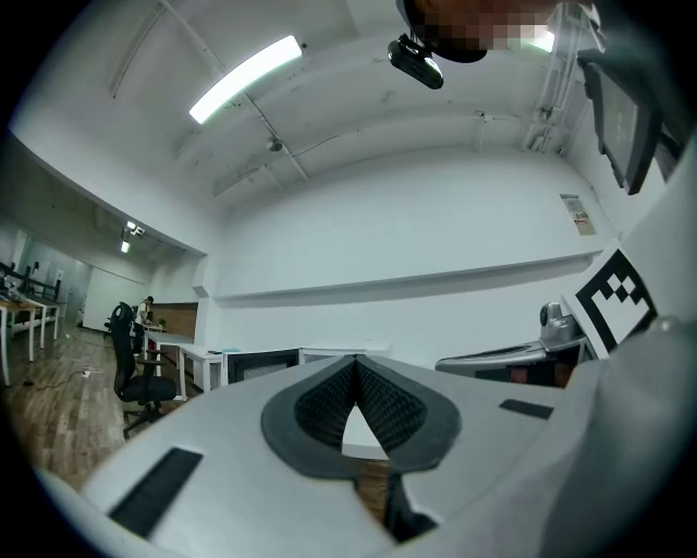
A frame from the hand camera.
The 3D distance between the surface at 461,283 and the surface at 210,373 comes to 2.65 meters.
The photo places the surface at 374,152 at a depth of 1.72 meters.
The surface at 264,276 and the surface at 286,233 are 0.56 meters apart.
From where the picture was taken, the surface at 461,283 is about 1.24 meters away.
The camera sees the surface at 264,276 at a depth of 1.74 meters.
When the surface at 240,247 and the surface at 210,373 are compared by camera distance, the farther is the surface at 240,247.
